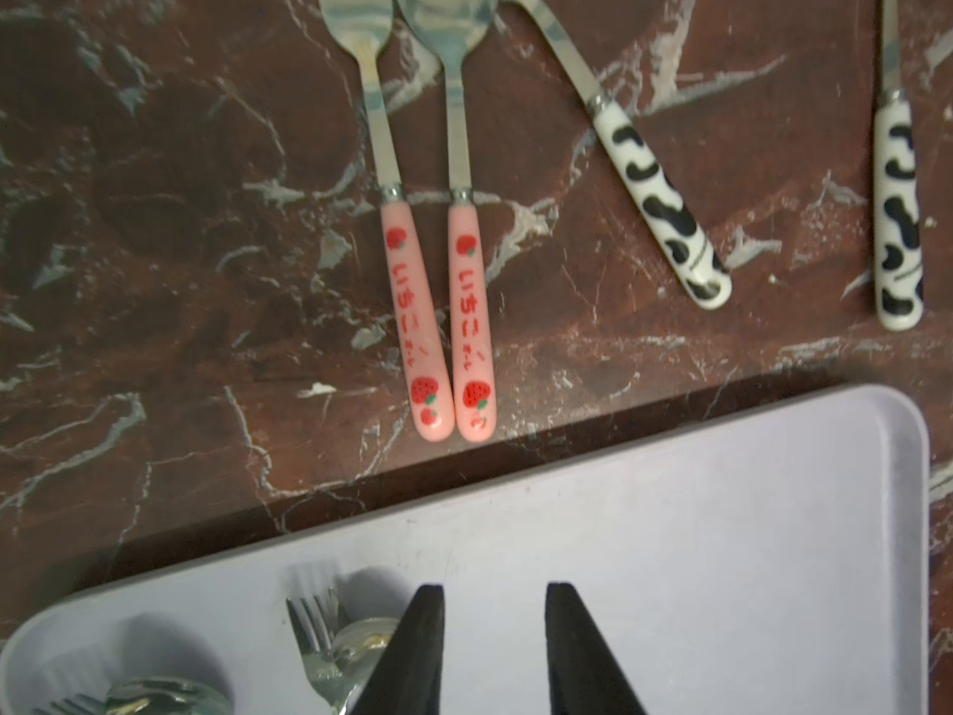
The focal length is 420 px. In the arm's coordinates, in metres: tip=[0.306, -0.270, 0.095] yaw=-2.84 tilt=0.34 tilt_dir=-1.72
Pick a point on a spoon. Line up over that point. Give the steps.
Spoon: at (153, 707)
Going straight down, the gripper lands at: (464, 457)
Error right in the image ≈ -0.117 m
Error up in the image ≈ -0.076 m
Image right, in the arm's axes = (cos(yaw), sin(yaw)) = (cos(-2.84), sin(-2.84)) = (-0.955, -0.297)
Image up, in the arm's axes = (-sin(yaw), cos(yaw)) = (0.297, -0.955)
Move = error right * image right + error up * image up = -0.117 * (-0.955, -0.297) + (-0.076) * (0.297, -0.955) = (0.089, 0.107) m
New position = tip + move = (0.306, -0.270) + (0.089, 0.107) = (0.395, -0.163) m
Distance to move = sqrt(0.089^2 + 0.107^2) = 0.139 m
Lined up before the move (within 0.02 m)? 0.139 >= 0.02, so no
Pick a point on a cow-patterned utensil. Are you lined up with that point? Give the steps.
Cow-patterned utensil: at (680, 236)
Going straight down, the gripper lands at: (464, 457)
Error right in the image ≈ 0.080 m
Error up in the image ≈ 0.082 m
Image right, in the arm's axes = (cos(yaw), sin(yaw)) = (cos(-2.84), sin(-2.84)) = (-0.955, -0.297)
Image up, in the arm's axes = (-sin(yaw), cos(yaw)) = (0.297, -0.955)
Move = error right * image right + error up * image up = 0.080 * (-0.955, -0.297) + 0.082 * (0.297, -0.955) = (-0.052, -0.102) m
New position = tip + move = (0.306, -0.270) + (-0.052, -0.102) = (0.254, -0.372) m
Distance to move = sqrt((-0.052)^2 + (-0.102)^2) = 0.114 m
Lined up (within 0.02 m)? 0.114 >= 0.02, so no
